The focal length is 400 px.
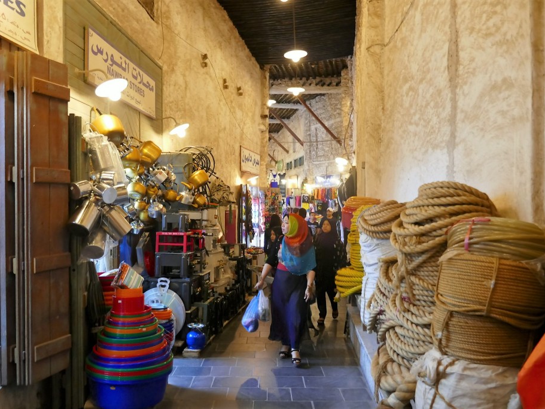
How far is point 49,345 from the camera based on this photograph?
8.92 feet

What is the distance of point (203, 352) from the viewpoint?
15.5ft

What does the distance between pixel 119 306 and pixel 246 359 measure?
1890mm

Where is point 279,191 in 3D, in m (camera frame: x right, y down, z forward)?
(0.24, -0.49, 15.17)

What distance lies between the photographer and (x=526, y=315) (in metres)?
1.64

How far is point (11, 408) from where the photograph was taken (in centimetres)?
262

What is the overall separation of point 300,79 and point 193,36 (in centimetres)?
754

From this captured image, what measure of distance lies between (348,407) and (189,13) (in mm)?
6133

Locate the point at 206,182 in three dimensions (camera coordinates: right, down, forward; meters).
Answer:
(-0.92, -0.31, 5.64)

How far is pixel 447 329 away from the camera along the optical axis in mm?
1758

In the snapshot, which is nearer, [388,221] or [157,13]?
[388,221]

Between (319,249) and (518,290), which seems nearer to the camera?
(518,290)

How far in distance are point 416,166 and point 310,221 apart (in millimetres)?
6143

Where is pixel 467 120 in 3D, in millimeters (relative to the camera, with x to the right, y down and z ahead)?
(1274, -552, 2675)

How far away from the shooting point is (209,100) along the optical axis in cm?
761

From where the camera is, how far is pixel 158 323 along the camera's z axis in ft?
11.7

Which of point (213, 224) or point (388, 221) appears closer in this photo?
point (388, 221)

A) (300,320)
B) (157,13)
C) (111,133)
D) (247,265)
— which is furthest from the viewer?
(247,265)

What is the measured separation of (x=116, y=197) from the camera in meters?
3.05

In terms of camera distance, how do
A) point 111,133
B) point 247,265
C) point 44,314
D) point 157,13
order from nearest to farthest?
point 44,314 < point 111,133 < point 157,13 < point 247,265

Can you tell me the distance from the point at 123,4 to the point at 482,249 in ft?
15.1

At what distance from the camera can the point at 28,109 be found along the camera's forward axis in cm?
257

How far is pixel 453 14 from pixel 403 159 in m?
1.73
